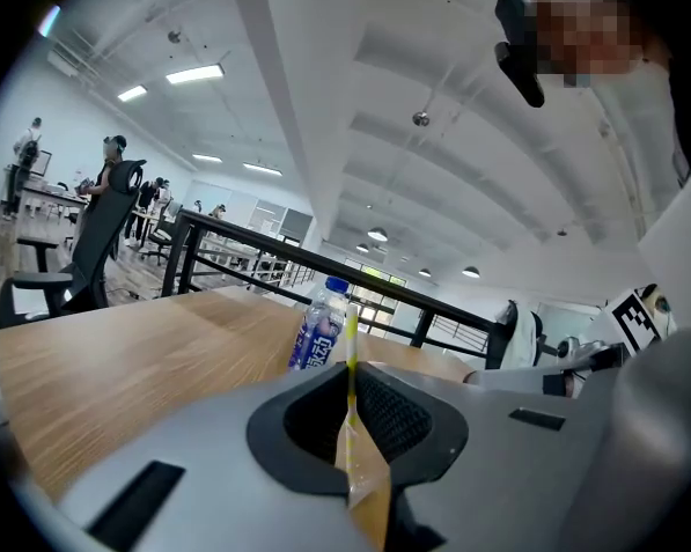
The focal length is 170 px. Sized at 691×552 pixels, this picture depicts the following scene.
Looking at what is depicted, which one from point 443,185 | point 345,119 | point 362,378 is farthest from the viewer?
point 443,185

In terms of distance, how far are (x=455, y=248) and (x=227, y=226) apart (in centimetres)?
685.0

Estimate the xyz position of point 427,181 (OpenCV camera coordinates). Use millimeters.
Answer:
(1905, -2231, 3557)

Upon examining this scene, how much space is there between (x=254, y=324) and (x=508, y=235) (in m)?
5.973

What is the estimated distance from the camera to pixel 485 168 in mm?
2532

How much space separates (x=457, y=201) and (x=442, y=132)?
1.930 metres

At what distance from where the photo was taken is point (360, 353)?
0.561 metres

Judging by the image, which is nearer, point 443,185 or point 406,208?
point 443,185

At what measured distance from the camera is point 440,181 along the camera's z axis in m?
3.368

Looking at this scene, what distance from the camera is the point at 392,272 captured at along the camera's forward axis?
7720 mm

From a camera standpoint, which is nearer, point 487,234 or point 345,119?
point 345,119

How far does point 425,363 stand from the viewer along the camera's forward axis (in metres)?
0.662

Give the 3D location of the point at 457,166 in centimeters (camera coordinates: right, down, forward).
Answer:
(227.2, -226.3, 284.1)

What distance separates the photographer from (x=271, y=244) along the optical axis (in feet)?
2.861

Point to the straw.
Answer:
(352,341)

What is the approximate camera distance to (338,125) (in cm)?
241.8

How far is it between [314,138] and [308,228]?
131.54 inches

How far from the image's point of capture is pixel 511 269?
4407 millimetres
